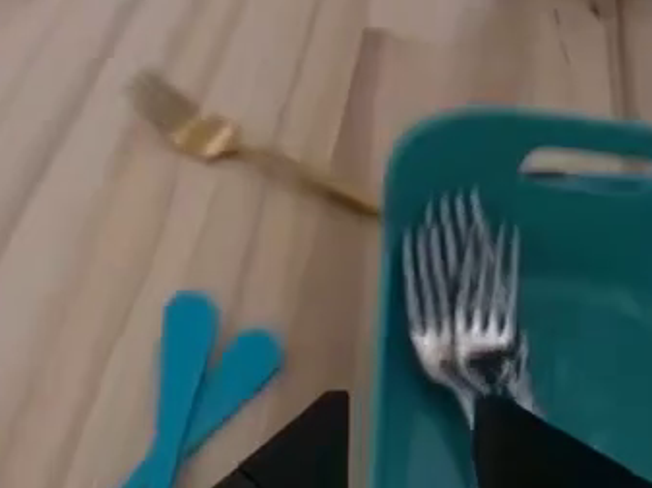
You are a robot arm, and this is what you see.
As the camera sees it, are both 'the gripper isn't left of the gold fork located at (204, 136)' and 'the gold fork located at (204, 136) isn't right of the gripper' true?
Answer:
yes
Trimming one side off the image so that the gold fork located at (204, 136) stays in, which side goes, the right or left?
Answer:
right
